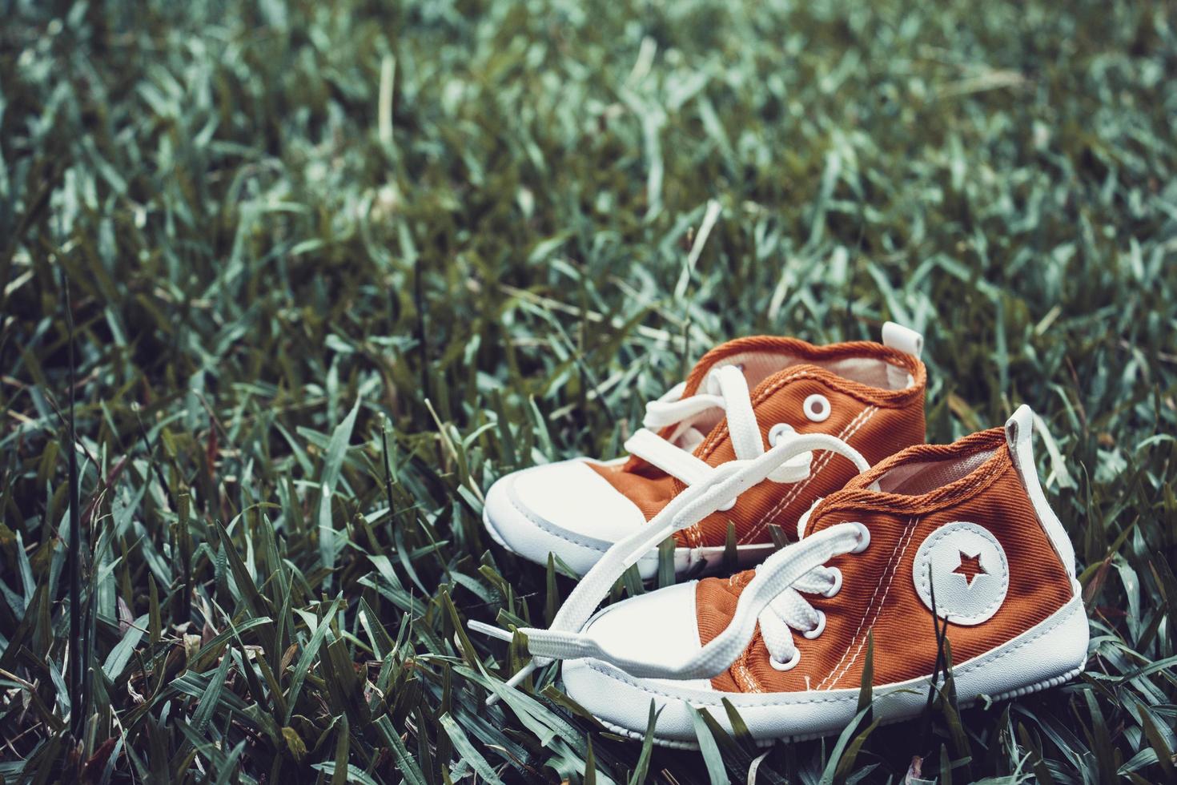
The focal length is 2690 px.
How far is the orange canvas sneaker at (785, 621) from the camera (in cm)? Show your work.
Edges: (526, 649), (1067, 533)
Actual size across the line of sight ~ 12.2 cm
Size in pixels = sqrt((1067 - 526)**2 + (649 - 533)**2) = 553 px
Distance from the camera = focal length * actual size / size in pixels = 2690 * 12.2 / 553 = 59.3 cm
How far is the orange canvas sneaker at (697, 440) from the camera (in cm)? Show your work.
Edges: (540, 565), (920, 334)
Actual size across the line of sight ~ 10.4 cm
Size in pixels = sqrt((920 - 540)**2 + (565 - 334)**2) = 445 px
Distance from the camera = focal length * actual size / size in pixels = 2690 * 10.4 / 445 = 62.9 cm
